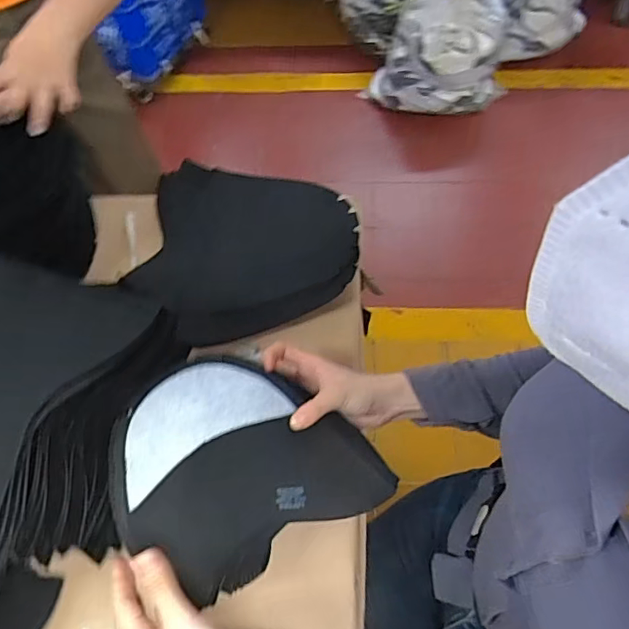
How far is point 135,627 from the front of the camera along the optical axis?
383 mm

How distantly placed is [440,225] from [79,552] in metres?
1.338

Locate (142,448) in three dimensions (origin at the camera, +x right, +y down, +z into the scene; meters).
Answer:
(-0.158, 0.123, 0.488)

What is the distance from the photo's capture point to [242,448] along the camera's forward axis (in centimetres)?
47.5

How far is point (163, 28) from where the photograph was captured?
1.859 m

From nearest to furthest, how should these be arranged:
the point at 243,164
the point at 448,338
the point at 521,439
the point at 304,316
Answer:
the point at 521,439, the point at 304,316, the point at 448,338, the point at 243,164

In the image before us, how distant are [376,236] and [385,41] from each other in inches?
32.75

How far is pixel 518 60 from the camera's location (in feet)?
6.128

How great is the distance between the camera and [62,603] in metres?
0.496

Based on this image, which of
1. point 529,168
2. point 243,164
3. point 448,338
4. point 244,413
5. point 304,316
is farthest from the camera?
point 243,164

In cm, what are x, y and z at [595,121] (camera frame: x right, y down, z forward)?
(91.4, -62.9, 172.7)

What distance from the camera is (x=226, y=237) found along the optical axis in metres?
0.679

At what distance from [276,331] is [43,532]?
0.304m

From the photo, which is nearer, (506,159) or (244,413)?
(244,413)

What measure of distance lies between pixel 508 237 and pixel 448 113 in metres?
0.558

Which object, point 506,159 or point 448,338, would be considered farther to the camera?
point 506,159

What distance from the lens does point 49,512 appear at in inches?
19.13

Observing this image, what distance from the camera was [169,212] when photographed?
69.6 cm

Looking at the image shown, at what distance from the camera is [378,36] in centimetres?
192.3

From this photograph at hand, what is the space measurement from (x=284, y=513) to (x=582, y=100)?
1.850 meters

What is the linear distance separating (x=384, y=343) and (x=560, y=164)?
843mm

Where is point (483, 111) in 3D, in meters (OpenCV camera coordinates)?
(0.573, -0.688, 1.795)

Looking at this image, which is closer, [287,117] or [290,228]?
[290,228]
